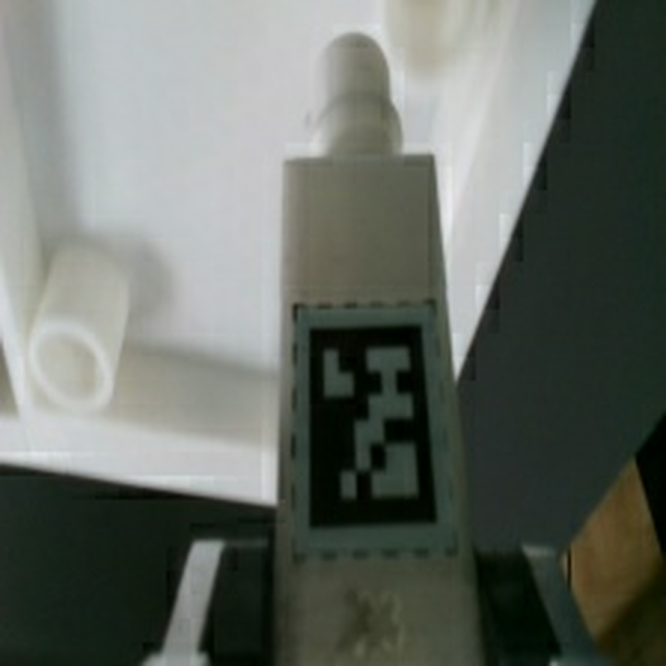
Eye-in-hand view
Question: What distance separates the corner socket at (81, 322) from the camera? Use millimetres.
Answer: Approximately 193 millimetres.

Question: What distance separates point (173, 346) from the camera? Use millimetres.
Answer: Approximately 234 millimetres.

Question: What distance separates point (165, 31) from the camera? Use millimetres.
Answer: Approximately 164 millimetres.

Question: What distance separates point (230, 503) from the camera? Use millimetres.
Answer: Approximately 321 millimetres.

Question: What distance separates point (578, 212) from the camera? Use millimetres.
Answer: Approximately 216 millimetres.

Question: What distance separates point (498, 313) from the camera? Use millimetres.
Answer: Approximately 246 millimetres.

